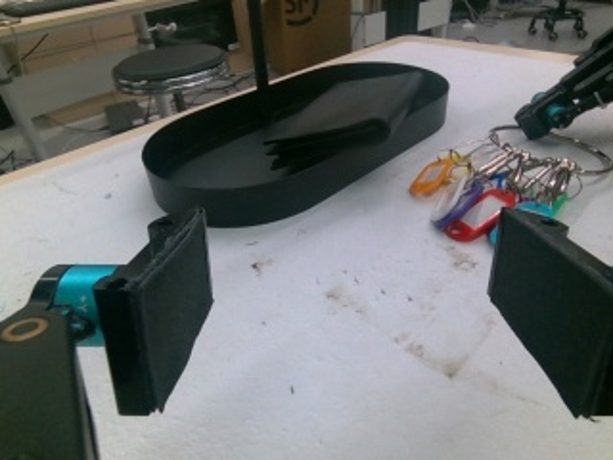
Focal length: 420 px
Is pixel (590, 104) farther from the camera than pixel (454, 344), or is it the other way around? Answer in a sentence.
When pixel (590, 104) and pixel (454, 344) are compared by camera distance, the farther is pixel (590, 104).
How far is pixel (271, 399) away from pixel (476, 405)? Answer in a sentence.
The distance of pixel (271, 399) from pixel (476, 405) is about 83 mm.
Report the depth value at pixel (46, 133). Answer in a sentence.
From the lens, pixel (46, 133) is about 2125 mm away.
please estimate depth for pixel (476, 405)
Answer in a sentence.
Looking through the camera, pixel (476, 405) is about 163 mm away.
At what distance from the camera does pixel (271, 399) appear? Answer in a sentence.
The photo places pixel (271, 399) at a depth of 173 mm.
